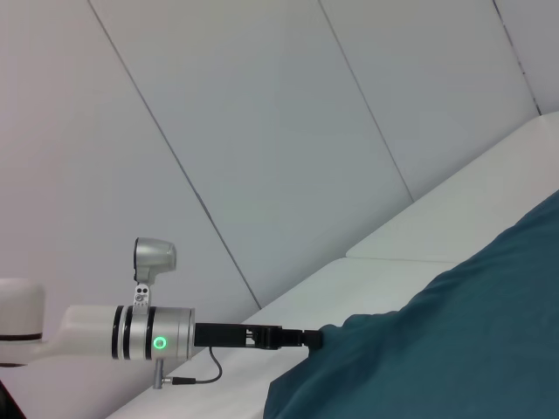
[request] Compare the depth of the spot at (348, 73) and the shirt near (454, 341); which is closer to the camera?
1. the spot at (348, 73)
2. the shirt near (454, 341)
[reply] 2.
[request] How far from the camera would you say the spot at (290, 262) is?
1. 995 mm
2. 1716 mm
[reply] 1.
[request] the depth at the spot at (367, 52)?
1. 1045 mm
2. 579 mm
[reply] 1.
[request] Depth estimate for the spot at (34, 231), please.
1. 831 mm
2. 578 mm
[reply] 1.
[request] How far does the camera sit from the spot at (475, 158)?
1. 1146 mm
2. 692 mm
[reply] 1.
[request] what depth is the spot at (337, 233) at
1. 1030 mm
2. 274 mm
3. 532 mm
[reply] 1.
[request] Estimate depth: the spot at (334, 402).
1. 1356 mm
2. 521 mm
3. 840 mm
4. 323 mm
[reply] 2.
